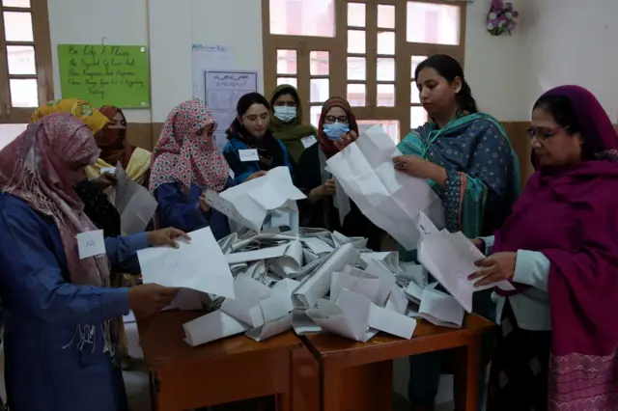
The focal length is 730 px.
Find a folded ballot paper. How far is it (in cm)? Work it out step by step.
Pixel: (384, 186)
Opposite edges: (348, 146), (419, 237)
Span in the image = √((419 − 348)² + (237 − 146)²) = 115 px
Real span ≈ 45.4 cm
Distance = focal length × real span ÷ span in the image = 730 × 45.4 ÷ 115 = 288.2 cm
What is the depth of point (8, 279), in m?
2.29
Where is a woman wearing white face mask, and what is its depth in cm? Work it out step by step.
Pixel: (324, 182)
Opposite edges: (326, 101), (338, 231)
Span in the image = √((338 − 326)² + (231 − 101)²) = 131 px
Real span ≈ 70.3 cm
Distance = focal length × real span ÷ span in the image = 730 × 70.3 ÷ 131 = 391.7 cm
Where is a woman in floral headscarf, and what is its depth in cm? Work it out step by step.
Pixel: (188, 171)
Opposite edges: (185, 101), (191, 231)
Span in the image = √((191 − 185)² + (231 − 101)²) = 130 px
Real span ≈ 58.9 cm
Distance = focal length × real span ÷ span in the image = 730 × 58.9 ÷ 130 = 330.7 cm
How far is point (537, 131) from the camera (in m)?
2.51
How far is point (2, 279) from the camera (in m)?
2.31
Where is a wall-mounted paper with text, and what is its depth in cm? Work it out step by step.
Pixel: (105, 74)
Opposite edges: (59, 65), (149, 83)
Span in the image = √((149 − 59)² + (83 − 65)²) = 92 px
Real span ≈ 60.0 cm
Distance = focal length × real span ÷ span in the image = 730 × 60.0 ÷ 92 = 476.1 cm
